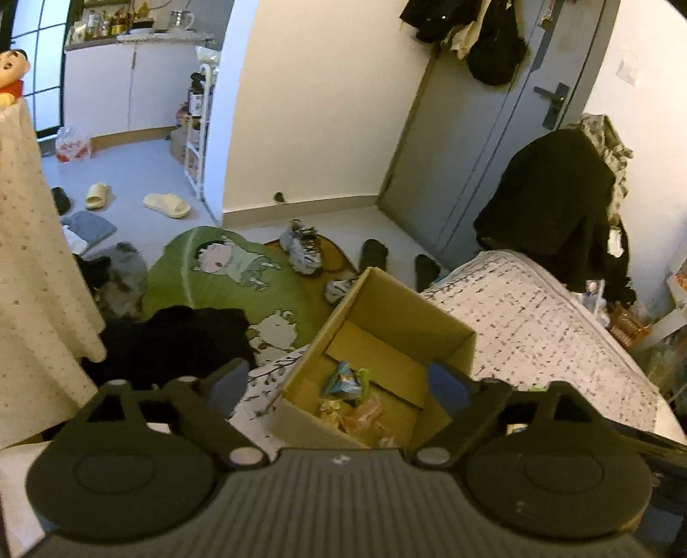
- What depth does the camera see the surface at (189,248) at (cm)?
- Approximately 107.8 cm
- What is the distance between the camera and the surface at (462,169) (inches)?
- Approximately 51.5 in
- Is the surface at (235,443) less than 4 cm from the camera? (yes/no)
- No
